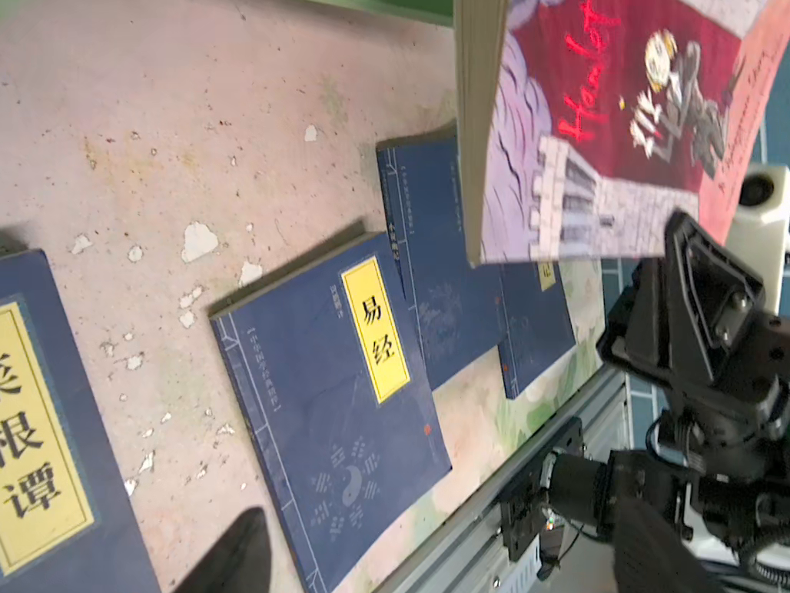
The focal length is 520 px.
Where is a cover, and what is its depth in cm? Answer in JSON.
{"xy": [320, 352], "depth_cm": 32.4}
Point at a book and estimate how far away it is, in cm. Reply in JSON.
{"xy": [627, 13], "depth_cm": 19.1}
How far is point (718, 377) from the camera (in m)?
0.24
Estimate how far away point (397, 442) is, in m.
0.37
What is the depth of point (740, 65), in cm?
24.8
